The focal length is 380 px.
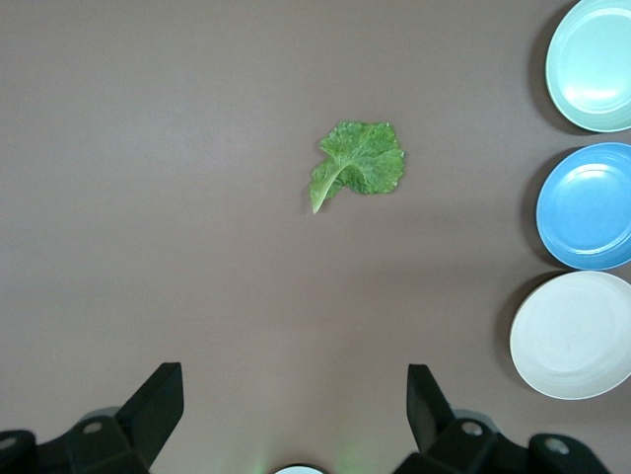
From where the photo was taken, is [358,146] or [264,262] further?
[264,262]

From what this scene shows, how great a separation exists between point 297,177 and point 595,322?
1.798 feet

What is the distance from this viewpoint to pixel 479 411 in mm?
673

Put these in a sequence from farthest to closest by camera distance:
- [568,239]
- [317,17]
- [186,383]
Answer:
[186,383]
[568,239]
[317,17]

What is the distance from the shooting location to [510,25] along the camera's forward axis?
1.834ft

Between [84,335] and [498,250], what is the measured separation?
2.348 feet

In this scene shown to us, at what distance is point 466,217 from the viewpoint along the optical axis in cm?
61.2

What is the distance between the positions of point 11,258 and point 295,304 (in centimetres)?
48.1

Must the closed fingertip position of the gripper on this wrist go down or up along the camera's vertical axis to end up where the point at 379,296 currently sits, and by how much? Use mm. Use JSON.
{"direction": "down", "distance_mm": 30}

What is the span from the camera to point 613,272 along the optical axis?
621 mm

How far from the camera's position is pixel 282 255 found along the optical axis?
0.63 metres

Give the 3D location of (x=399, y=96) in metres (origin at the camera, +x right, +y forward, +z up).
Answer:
(0.124, 0.580, 0.221)

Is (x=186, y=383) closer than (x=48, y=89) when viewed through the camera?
No

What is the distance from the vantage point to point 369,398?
67.2 cm

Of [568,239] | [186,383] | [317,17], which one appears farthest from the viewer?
[186,383]

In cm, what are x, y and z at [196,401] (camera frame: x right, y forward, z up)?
(-21.7, 67.8, -28.5)

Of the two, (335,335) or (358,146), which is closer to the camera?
(358,146)

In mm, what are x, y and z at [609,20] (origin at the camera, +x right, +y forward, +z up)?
(417, 546, 316)

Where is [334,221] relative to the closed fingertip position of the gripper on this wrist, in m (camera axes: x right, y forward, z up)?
(0.036, 0.452, 0.094)

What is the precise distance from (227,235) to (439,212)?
34.4cm

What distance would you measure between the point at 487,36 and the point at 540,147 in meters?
0.19

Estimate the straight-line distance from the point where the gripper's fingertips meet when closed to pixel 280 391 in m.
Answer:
0.55

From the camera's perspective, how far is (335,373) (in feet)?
2.18

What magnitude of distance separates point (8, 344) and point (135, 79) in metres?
0.51

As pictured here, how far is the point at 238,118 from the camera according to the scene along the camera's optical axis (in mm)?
588

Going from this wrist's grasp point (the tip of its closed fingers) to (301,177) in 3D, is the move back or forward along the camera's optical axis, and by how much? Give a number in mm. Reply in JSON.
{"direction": "forward", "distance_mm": 440}

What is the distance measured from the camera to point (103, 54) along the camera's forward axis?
57.3cm
